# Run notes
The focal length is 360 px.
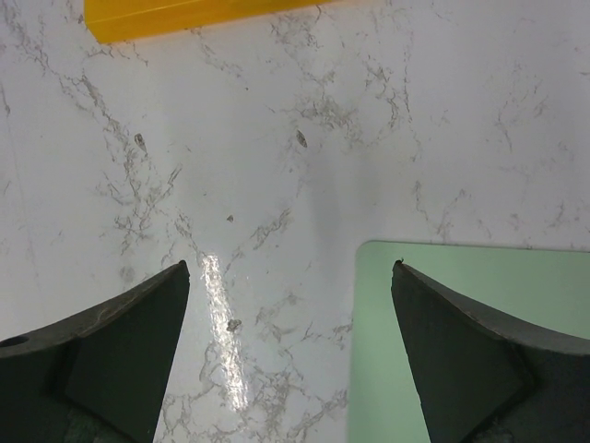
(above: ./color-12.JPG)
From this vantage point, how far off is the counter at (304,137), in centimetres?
roughly 27 cm
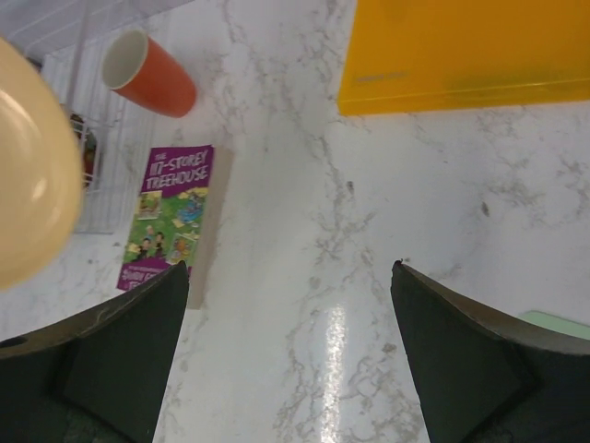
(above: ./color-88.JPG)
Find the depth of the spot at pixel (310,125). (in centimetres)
roughly 42 cm
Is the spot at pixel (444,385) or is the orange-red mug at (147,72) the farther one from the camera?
the orange-red mug at (147,72)
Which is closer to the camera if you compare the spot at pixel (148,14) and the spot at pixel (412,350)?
the spot at pixel (412,350)
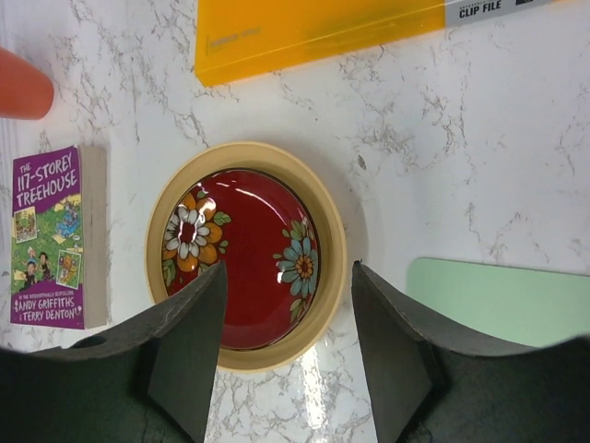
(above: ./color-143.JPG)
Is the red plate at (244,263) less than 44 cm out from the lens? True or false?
true
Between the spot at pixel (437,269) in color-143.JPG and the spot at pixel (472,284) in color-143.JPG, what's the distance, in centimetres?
roughly 3 cm
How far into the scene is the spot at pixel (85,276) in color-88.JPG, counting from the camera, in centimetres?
roughly 54 cm
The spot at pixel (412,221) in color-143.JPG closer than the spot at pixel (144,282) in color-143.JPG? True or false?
true
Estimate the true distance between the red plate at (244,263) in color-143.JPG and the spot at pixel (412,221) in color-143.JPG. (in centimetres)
roughly 15 cm
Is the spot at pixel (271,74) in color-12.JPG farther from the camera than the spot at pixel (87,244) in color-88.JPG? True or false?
false
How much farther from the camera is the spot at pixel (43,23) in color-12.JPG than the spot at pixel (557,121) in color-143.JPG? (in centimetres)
4 cm
